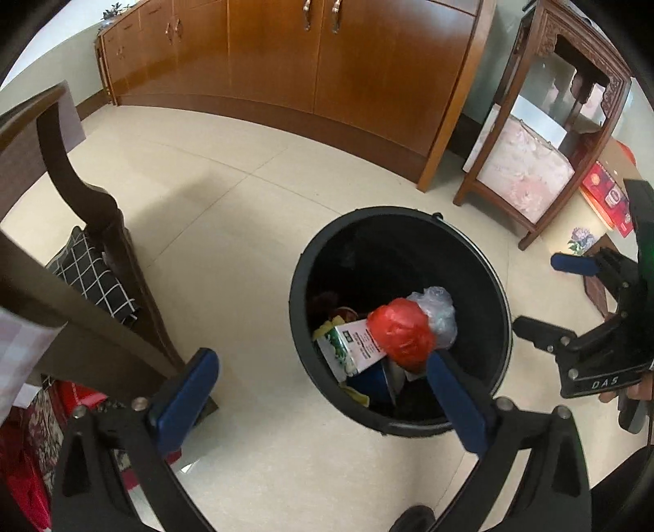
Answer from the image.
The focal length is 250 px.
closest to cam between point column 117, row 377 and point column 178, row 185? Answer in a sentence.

That would be point column 117, row 377.

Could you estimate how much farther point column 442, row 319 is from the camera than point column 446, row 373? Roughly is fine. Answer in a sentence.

That's about 21 cm.

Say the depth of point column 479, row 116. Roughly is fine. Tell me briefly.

70 cm, roughly.

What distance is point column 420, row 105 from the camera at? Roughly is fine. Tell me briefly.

49 cm from the camera.

